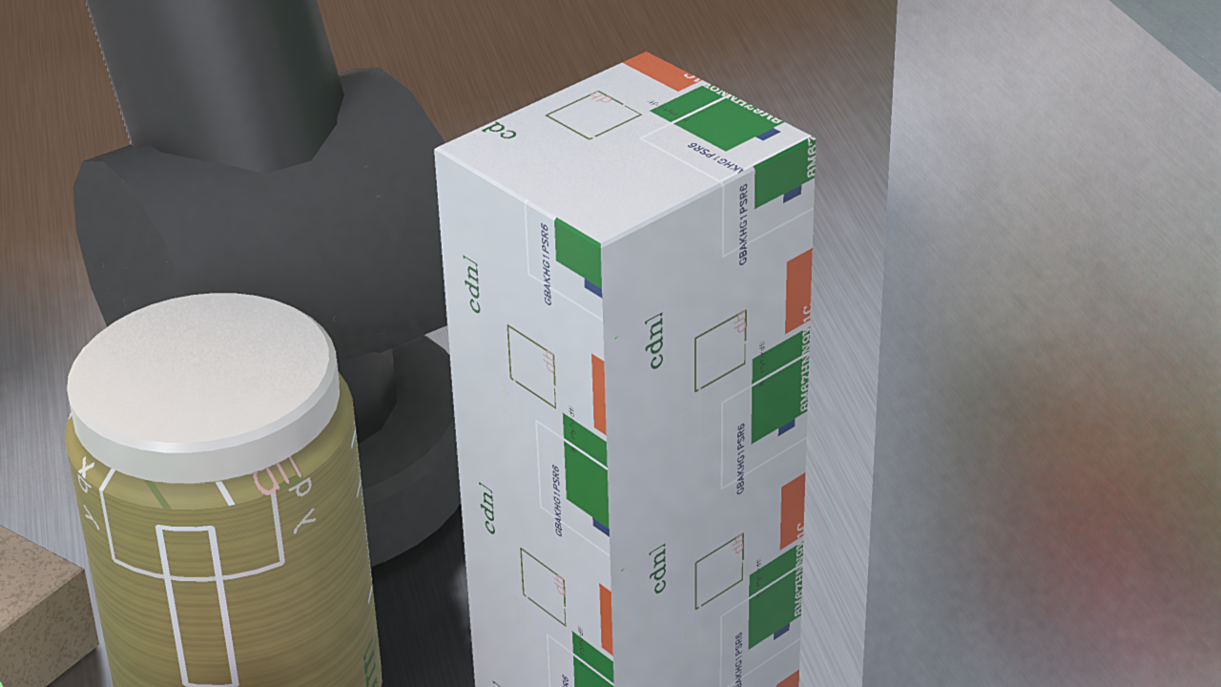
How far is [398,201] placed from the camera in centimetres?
79.6

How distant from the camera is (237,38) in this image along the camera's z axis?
0.772 m

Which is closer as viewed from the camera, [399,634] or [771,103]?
[399,634]

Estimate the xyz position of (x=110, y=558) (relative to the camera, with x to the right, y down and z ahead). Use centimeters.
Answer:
(-14.8, 6.4, 71.1)

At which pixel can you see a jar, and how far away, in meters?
(222, 498), 0.688 meters

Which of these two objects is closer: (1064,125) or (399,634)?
(1064,125)

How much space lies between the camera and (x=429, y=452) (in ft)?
2.751

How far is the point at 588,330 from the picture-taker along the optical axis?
2.016 feet

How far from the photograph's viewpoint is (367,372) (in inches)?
32.73

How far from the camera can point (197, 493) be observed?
27.05 inches

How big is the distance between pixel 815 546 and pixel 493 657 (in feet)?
0.523

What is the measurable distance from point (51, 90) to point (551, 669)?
532mm

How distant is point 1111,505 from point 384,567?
16.15 inches

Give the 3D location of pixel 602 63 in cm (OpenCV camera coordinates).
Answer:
(-0.4, -13.3, 113.5)

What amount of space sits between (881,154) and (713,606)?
0.407m

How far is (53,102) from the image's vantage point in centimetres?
111.6

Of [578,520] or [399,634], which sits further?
[399,634]

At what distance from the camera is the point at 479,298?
64.9 cm
